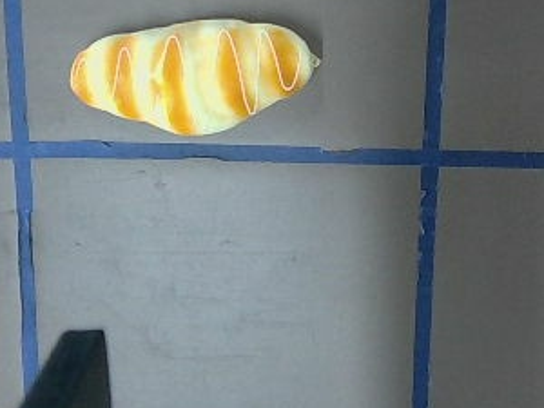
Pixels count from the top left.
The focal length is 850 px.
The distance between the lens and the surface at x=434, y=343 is 520 mm.
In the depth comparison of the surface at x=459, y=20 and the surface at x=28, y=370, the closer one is the surface at x=459, y=20.
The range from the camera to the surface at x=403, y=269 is 508 mm.
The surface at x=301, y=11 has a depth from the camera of 471 mm.
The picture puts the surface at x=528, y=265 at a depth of 502 mm.
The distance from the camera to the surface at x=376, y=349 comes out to 524 mm.
